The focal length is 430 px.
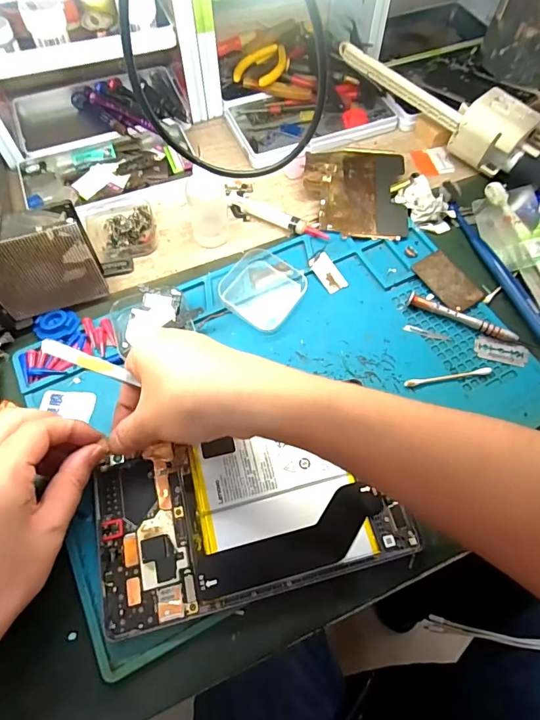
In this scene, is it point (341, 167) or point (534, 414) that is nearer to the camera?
point (534, 414)

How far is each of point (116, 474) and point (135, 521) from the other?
0.120 ft

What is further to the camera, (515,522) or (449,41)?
(449,41)

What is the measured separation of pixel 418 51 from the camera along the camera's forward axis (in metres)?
0.546

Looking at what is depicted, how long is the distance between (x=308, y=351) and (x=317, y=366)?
15 millimetres

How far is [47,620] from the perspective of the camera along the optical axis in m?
0.272

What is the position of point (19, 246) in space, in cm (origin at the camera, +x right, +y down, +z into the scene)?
(-17.6, -7.9, 29.8)

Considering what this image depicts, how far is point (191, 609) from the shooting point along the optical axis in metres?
0.263

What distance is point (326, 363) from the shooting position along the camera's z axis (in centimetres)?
34.9

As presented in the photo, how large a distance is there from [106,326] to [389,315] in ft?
0.790

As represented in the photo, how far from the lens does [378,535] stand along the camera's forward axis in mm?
285

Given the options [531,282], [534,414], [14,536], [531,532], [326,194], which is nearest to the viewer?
[531,532]

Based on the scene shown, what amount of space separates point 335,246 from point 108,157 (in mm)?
266

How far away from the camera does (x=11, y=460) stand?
228mm

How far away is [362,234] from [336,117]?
0.192 metres

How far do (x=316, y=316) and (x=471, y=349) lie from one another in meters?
0.132

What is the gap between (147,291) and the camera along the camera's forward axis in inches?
14.11

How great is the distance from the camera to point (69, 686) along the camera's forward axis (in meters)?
0.256

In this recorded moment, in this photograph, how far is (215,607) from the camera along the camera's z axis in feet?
0.869

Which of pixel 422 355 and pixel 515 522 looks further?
pixel 422 355

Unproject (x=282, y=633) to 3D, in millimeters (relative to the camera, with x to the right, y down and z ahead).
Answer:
(8, 171, 266)

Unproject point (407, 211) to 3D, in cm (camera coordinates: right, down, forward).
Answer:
(13.6, -14.7, 42.0)

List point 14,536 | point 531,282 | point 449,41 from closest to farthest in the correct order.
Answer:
point 14,536
point 531,282
point 449,41
